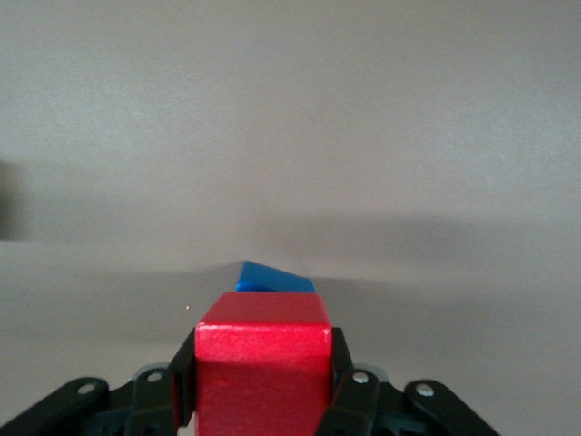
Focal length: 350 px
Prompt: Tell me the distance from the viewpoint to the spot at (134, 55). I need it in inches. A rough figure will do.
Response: 9 in

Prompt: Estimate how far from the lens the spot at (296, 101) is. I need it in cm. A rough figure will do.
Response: 23 cm

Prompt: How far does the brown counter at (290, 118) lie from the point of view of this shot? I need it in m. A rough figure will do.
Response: 0.23 m

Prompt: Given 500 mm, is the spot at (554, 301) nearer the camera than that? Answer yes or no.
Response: yes

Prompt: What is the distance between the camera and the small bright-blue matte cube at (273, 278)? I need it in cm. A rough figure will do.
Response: 23 cm

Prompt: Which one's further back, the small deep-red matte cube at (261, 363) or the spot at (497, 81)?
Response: the spot at (497, 81)

